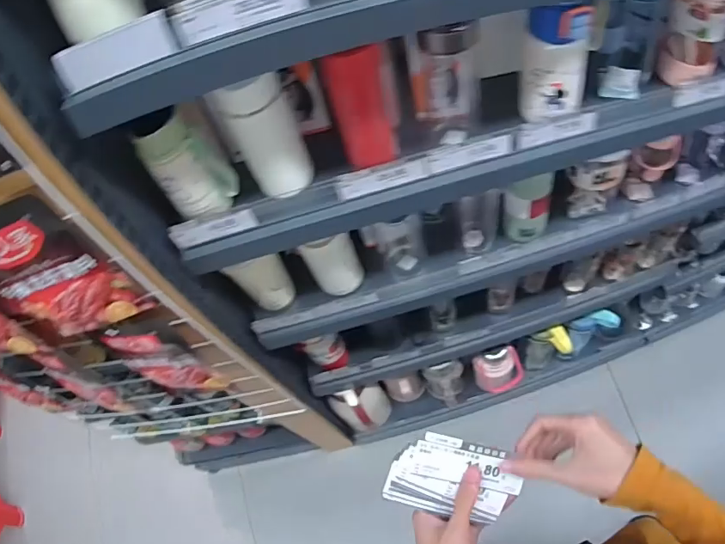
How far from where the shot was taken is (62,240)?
0.443 m

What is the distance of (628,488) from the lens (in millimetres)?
374

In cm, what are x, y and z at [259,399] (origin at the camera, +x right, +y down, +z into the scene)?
(-20.9, 25.5, 102.4)

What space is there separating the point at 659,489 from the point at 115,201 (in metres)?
0.577

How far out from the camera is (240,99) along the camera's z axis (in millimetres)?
503

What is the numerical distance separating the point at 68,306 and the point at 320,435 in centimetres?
101.9

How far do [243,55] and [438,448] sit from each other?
372 mm

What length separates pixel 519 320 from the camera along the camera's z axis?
1126mm

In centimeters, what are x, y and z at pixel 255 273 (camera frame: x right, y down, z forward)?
(-15.9, 0.5, 77.8)

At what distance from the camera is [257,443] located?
149.9 centimetres

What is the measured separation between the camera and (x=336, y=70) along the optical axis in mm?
481

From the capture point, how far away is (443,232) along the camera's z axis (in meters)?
0.897

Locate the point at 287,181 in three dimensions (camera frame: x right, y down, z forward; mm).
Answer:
(-90, -106, 618)

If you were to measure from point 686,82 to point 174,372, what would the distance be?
0.788 meters

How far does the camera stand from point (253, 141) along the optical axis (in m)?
0.558

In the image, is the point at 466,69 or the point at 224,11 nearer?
the point at 224,11

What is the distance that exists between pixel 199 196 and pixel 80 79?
222 millimetres

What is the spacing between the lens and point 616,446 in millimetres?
393

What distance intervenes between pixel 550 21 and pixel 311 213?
33.8 cm
